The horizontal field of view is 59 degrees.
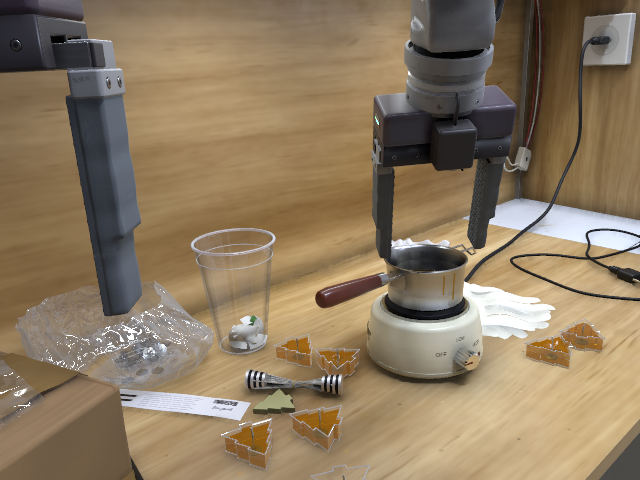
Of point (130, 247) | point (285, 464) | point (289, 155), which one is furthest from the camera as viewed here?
point (289, 155)

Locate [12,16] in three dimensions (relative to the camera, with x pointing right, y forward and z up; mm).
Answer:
(-113, 209, 82)

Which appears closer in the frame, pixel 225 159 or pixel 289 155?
pixel 225 159

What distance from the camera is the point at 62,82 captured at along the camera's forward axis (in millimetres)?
572

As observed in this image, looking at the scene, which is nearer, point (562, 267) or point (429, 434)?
point (429, 434)

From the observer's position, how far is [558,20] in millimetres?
1075

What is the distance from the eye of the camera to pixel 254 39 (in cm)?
71.2

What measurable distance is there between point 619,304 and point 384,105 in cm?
43.7

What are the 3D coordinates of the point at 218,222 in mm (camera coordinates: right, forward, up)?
(-131, 730, 23)

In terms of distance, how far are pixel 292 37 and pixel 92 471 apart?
62.2 cm

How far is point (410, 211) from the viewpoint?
0.99 m

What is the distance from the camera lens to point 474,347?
1.840 feet

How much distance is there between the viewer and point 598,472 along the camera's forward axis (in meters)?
0.44

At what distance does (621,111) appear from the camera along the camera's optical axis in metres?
1.02

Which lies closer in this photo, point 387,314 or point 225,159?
point 387,314

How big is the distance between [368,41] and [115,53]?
0.39 m

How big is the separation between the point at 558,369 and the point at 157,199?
475 millimetres

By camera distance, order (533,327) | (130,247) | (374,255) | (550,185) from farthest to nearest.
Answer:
(550,185) → (374,255) → (533,327) → (130,247)

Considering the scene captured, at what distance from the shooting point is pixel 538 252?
89.6cm

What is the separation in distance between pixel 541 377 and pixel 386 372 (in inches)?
5.93

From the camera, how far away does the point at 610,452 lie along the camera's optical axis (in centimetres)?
45.1

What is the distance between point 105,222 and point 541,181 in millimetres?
1091

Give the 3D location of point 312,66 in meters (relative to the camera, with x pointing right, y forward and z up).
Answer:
(-0.010, 0.782, 0.239)
